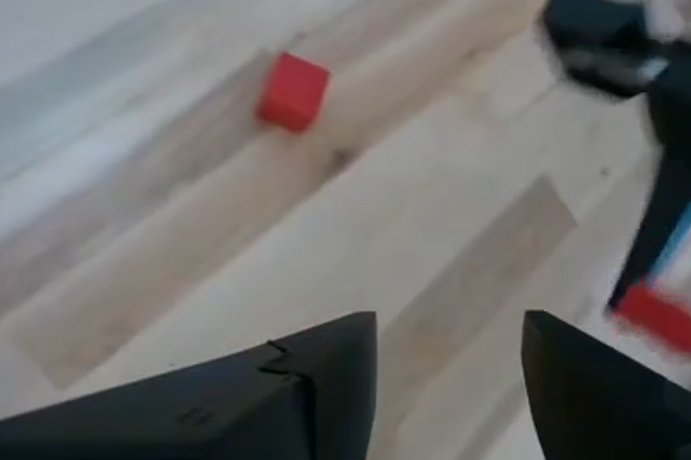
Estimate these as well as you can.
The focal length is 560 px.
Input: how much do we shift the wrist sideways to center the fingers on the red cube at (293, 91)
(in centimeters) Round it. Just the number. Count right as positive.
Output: -7
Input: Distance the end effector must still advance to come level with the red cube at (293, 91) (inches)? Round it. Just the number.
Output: 8
